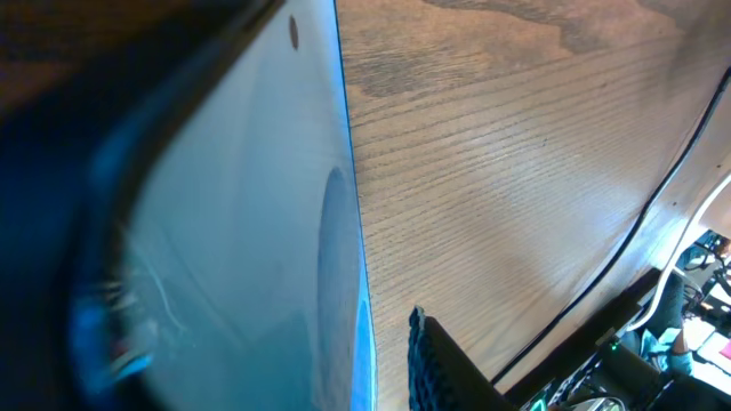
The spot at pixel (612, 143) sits 8.1 inches from the camera.
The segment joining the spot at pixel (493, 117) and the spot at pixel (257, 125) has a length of 3.3 inches.
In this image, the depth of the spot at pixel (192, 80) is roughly 2.6 inches.
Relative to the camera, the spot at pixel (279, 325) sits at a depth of 4.2 inches.
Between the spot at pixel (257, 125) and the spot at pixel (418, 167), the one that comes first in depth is the spot at pixel (257, 125).
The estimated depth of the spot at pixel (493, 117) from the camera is 5.0 inches.
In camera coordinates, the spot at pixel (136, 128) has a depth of 2.5 inches.
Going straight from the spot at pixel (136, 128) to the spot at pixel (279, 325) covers 2.6 inches.
